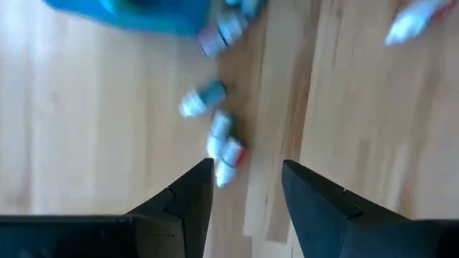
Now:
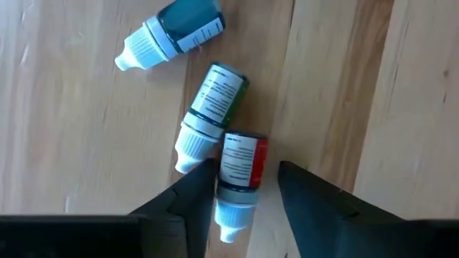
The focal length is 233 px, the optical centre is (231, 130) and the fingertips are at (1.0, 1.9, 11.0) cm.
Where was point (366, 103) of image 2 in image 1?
[301, 124]
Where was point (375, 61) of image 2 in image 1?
[304, 103]
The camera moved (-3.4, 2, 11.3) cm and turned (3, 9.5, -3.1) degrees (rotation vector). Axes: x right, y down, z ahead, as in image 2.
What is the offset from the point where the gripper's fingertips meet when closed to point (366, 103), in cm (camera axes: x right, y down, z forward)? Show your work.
Match in image 1: (301, 124)
Lens distortion: small
Without the rotation = (301, 124) rotated by (-3, -9.5, 3.1) degrees = (260, 139)
Disparity in x = 260 − 366 = -106 px
Pixels from centre = 260 − 231 = 29 px
Depth = (focal length × move right − pixels from centre × move ahead) / disparity = (233 × (-3.4) − 29 × 11.3) / (-106) = (-792.2 − 327.7) / (-106) = -1119.9 / (-106) = 10.6 cm
Right of the camera = (x − centre x) × depth / focal length = (366 − 231) × 10.6 / 233 = 6.1 cm
Down from the camera = (y − centre y) × depth / focal length = (103 − 130) × 10.6 / 233 = -1.2 cm
Offset = (right, down, depth) − fingertips = (6.1, -1.2, 10.6) − (1.0, 1.9, 11.0) = (5.1, -3.1, -0.4) cm
Would closing now pinch that exact spot? no
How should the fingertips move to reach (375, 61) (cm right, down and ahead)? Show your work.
Match in image 1: (304, 103)
Lens distortion: small
Without the rotation = (304, 103) rotated by (-3, -9.5, 3.1) degrees = (264, 119)
Disparity in x = 264 − 375 = -111 px
Pixels from centre = 264 − 231 = 33 px
Depth = (focal length × move right − pixels from centre × move ahead) / disparity = (233 × (-3.4) − 33 × 11.3) / (-111) = (-792.2 − 372.9) / (-111) = -1165.1 / (-111) = 10.5 cm
Right of the camera = (x − centre x) × depth / focal length = (375 − 231) × 10.5 / 233 = 6.5 cm
Down from the camera = (y − centre y) × depth / focal length = (61 − 130) × 10.5 / 233 = -3.1 cm
Offset = (right, down, depth) − fingertips = (6.5, -3.1, 10.5) − (1.0, 1.9, 11.0) = (5.5, -5.0, -0.5) cm
Would closing now pinch that exact spot? no
